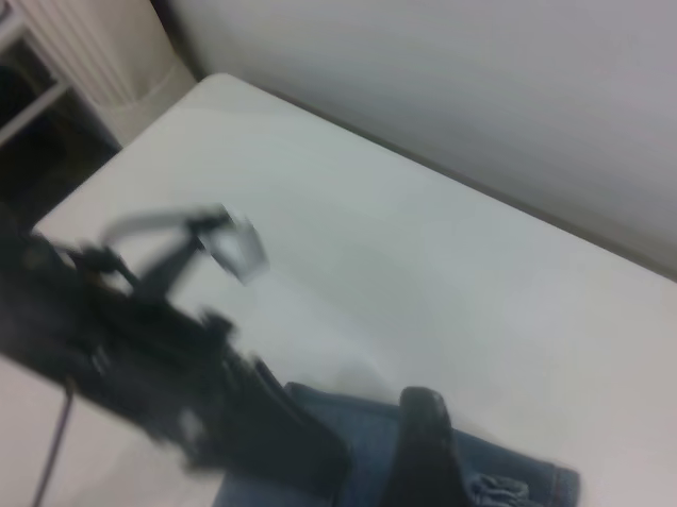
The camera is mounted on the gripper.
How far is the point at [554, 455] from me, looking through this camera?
47.7 cm
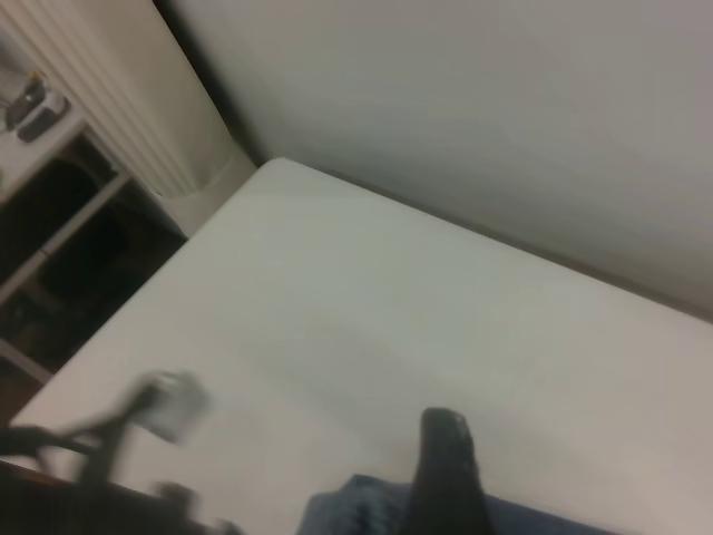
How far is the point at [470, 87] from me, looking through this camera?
60.0 cm
